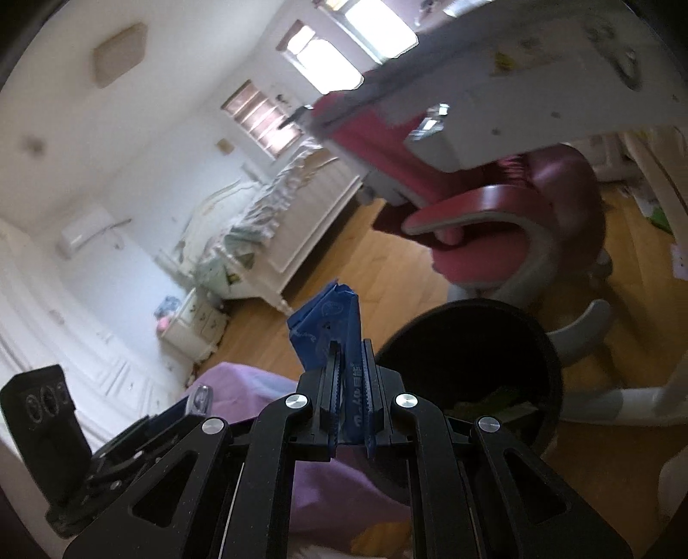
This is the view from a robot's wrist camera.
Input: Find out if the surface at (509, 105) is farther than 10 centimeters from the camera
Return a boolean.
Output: True
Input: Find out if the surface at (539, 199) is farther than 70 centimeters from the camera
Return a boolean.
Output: False
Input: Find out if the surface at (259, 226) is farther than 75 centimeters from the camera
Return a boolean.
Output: True
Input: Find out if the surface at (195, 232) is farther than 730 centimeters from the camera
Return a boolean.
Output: False
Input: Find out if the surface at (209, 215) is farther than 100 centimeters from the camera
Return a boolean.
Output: True
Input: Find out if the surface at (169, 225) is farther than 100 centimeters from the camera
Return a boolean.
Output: True
